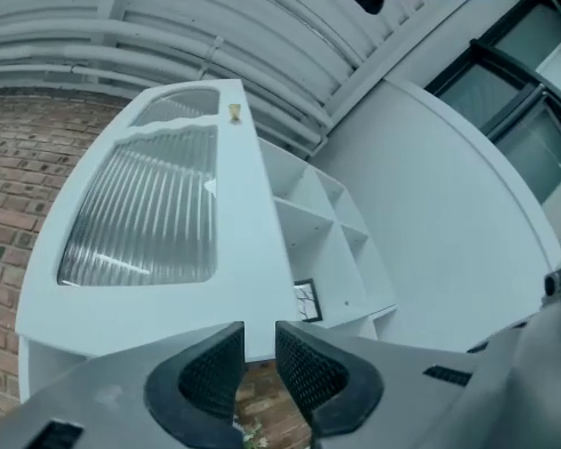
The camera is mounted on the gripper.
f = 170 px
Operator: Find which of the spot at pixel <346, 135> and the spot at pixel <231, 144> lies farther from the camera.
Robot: The spot at pixel <346, 135>
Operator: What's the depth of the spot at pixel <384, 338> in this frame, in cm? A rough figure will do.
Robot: 58 cm
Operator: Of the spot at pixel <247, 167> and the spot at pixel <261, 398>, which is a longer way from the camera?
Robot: The spot at pixel <261, 398>
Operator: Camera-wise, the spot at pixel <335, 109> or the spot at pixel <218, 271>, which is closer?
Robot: The spot at pixel <218, 271>
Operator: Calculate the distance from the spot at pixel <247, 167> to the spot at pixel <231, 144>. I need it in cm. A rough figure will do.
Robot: 5 cm
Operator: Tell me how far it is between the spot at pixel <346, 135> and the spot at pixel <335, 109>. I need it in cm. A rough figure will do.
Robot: 26 cm
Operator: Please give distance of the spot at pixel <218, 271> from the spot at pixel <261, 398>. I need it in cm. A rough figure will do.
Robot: 56 cm
